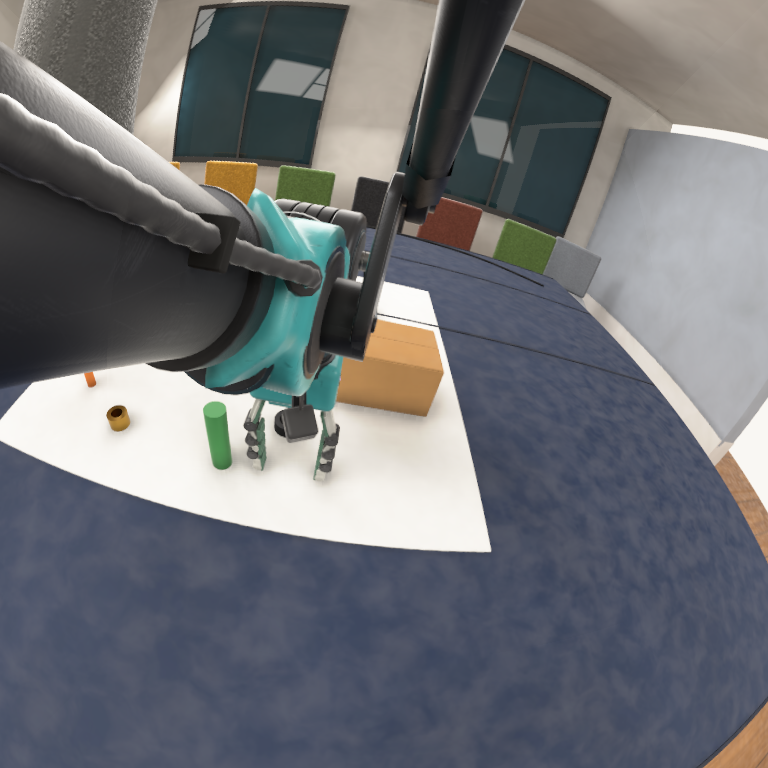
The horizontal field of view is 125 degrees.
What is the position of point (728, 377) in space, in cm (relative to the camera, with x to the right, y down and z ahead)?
(213.8, -4.0, 144.8)

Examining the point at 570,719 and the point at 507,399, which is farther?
the point at 507,399

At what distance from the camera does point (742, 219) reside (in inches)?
49.67

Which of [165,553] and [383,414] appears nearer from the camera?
[165,553]

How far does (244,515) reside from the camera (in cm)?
35.3

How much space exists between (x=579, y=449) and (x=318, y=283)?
0.633 metres

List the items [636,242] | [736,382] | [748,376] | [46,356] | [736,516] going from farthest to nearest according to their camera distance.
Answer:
1. [636,242]
2. [736,382]
3. [748,376]
4. [736,516]
5. [46,356]

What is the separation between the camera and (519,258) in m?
2.470

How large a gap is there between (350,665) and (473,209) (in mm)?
2697

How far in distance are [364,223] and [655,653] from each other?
613 millimetres

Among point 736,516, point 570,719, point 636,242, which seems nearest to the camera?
point 570,719

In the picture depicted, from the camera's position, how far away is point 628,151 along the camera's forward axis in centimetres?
235.5

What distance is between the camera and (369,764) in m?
0.175

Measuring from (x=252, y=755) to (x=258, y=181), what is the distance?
3.591 m

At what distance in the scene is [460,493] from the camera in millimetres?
449

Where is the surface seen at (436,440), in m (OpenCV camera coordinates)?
(0.079, 0.085, 0.521)

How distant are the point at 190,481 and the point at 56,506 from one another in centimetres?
18.6

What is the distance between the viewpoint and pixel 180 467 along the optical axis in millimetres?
375

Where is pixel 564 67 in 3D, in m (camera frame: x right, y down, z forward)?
(1.667, -2.922, 2.012)

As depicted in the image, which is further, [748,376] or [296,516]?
[748,376]

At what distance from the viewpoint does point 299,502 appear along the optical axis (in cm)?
38.6

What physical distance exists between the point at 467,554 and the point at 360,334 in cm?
33.4

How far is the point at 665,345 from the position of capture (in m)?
2.038
